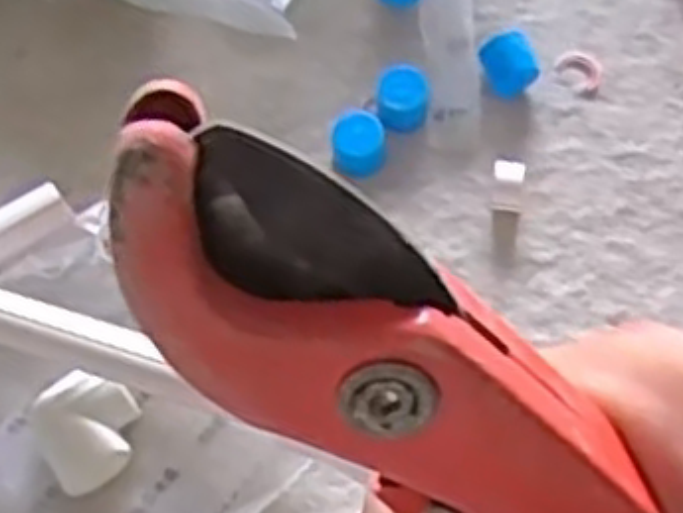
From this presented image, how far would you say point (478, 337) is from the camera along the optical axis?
21.8 cm

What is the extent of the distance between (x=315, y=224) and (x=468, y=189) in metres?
0.374

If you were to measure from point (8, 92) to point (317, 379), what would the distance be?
42.9 centimetres

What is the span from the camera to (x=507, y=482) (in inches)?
9.00

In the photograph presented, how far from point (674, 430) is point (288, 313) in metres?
0.079

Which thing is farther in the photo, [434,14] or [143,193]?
[434,14]

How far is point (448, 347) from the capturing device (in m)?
0.210

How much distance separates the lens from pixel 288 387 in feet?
0.703

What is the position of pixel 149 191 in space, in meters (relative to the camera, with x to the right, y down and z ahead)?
(-0.028, -0.009, 0.192)

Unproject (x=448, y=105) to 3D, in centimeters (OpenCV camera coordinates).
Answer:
(4.8, -6.8, 58.8)

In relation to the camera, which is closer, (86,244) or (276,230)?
(276,230)

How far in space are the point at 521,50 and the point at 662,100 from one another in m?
0.071

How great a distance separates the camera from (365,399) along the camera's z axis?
0.216 meters

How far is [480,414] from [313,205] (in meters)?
0.047

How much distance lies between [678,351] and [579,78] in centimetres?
36.3

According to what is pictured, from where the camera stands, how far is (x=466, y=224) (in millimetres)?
570

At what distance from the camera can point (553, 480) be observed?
0.228m

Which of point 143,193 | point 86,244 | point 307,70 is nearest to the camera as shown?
point 143,193

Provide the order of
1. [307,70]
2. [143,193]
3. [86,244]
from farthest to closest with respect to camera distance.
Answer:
[307,70] > [86,244] > [143,193]

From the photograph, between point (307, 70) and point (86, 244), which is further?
point (307, 70)

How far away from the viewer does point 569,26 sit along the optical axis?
60.9 centimetres

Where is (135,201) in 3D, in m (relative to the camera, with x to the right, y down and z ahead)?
(-0.030, -0.008, 0.193)

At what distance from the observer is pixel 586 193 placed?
22.57 inches
